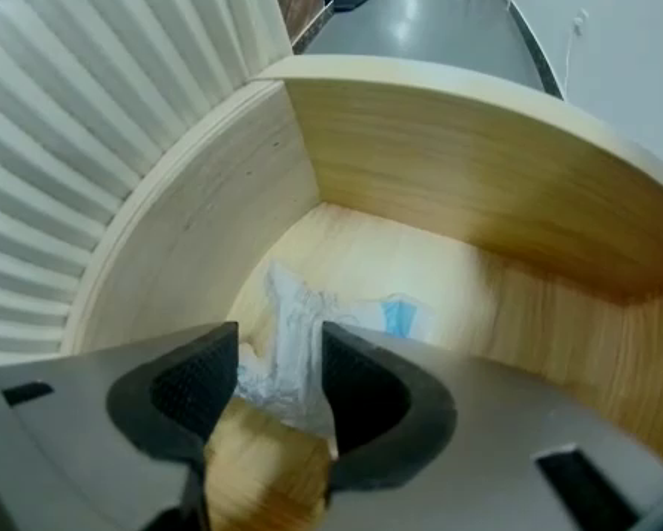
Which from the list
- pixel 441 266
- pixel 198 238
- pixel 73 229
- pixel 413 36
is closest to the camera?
pixel 73 229

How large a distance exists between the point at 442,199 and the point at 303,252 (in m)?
0.09

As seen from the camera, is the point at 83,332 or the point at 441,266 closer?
the point at 83,332

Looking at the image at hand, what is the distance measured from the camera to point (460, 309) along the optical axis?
0.14 meters

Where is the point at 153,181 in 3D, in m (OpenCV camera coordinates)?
(-0.062, -0.027, 0.059)

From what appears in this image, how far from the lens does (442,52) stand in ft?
2.70

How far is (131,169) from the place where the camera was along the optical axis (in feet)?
0.17

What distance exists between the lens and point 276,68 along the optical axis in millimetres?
62

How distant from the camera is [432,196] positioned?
0.10 m

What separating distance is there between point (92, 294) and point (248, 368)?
0.08 metres

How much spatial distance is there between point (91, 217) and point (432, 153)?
0.421 feet

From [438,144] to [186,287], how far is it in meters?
0.12

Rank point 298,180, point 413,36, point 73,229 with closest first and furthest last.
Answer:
point 73,229
point 298,180
point 413,36

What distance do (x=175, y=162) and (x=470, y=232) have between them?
15.0 centimetres

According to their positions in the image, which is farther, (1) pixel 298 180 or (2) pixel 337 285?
(2) pixel 337 285

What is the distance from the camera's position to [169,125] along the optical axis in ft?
0.18

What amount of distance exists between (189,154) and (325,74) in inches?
2.19

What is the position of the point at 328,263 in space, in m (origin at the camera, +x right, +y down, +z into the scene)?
(-0.002, -0.001, 0.148)

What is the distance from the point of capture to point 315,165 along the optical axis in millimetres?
114

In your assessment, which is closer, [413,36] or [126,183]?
[126,183]

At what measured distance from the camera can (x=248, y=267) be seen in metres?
0.14

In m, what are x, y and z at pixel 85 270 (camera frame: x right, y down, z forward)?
(-0.089, 0.007, 0.053)

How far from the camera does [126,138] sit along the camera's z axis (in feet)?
0.15
